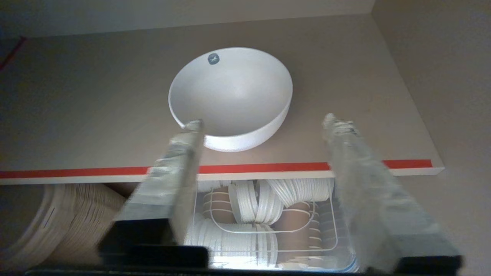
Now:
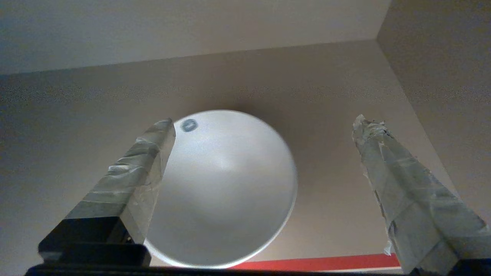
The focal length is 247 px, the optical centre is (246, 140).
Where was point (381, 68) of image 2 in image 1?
[374, 35]
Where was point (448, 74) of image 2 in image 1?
[419, 27]
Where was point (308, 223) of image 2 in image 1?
[303, 144]
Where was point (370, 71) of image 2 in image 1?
[364, 38]
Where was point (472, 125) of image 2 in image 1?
[433, 62]
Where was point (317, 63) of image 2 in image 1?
[319, 32]
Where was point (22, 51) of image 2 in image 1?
[75, 16]
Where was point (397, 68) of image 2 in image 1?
[385, 33]
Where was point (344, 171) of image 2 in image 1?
[335, 110]
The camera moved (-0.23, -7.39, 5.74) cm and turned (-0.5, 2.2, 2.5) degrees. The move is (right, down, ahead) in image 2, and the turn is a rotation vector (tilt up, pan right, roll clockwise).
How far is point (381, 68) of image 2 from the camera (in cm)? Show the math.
Match in image 1: (374, 35)
Lens distortion: small
With the camera's turn undone = (374, 35) rotated by (0.5, -2.2, -2.5) degrees = (358, 29)
Shift in y = 29 - 68 = -39 px
Pixels from centre = 29 - 140 = -111 px
Depth = (focal length · move down - pixels from centre · move ahead) / shift = (247 · (-7.39) - (-111) · 5.74) / (-39) = (-1825.33 - (-637.14)) / (-39) = -1188.19 / (-39) = 30.5 cm
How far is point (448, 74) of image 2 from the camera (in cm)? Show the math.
Match in image 1: (419, 27)
Lens distortion: too large to triangulate
Depth ≈ 20.2 cm
